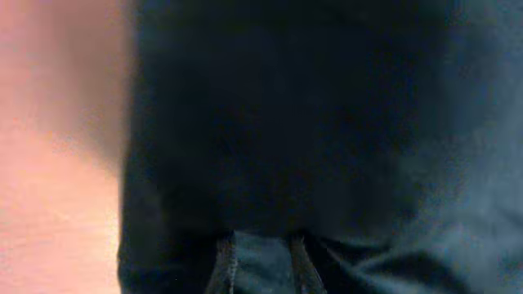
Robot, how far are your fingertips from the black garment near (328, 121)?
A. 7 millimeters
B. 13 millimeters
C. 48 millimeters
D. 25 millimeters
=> C.
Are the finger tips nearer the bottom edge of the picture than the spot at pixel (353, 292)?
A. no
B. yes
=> A.
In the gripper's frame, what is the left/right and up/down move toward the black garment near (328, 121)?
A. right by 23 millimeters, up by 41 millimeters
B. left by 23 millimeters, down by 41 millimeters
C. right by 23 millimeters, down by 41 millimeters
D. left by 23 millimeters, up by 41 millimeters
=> A.
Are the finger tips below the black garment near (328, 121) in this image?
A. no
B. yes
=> B.
